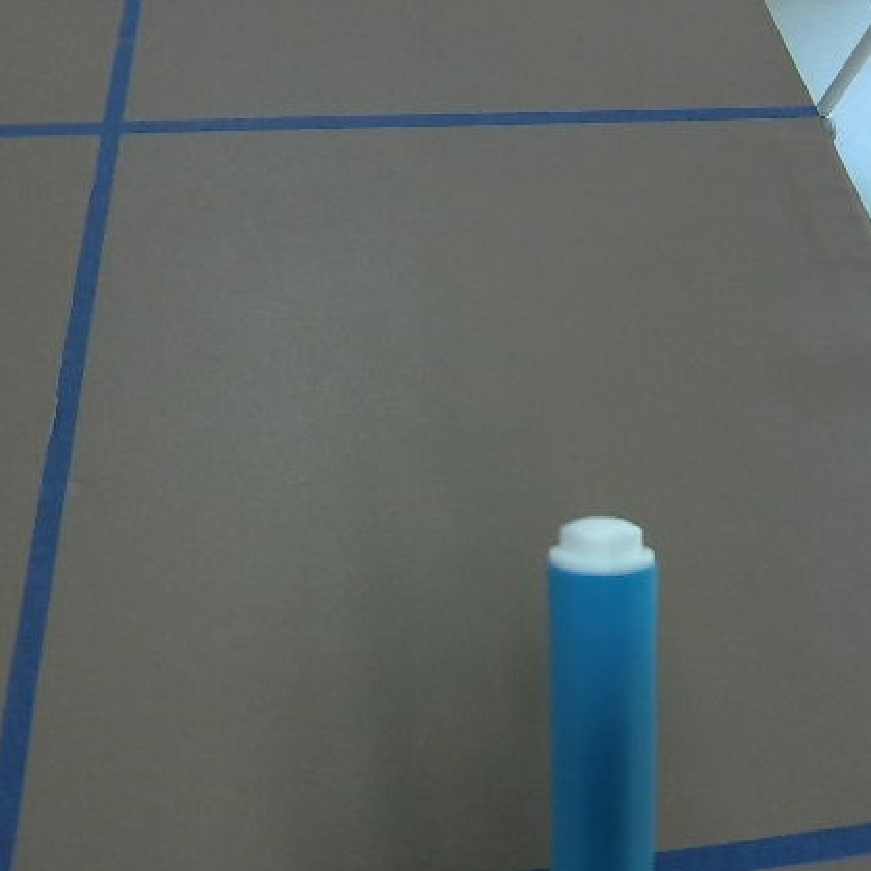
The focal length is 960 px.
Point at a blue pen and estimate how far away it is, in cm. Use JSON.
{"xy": [601, 564], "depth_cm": 19.8}
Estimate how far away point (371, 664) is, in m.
0.36
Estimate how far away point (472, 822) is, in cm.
33.1
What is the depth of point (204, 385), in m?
0.43
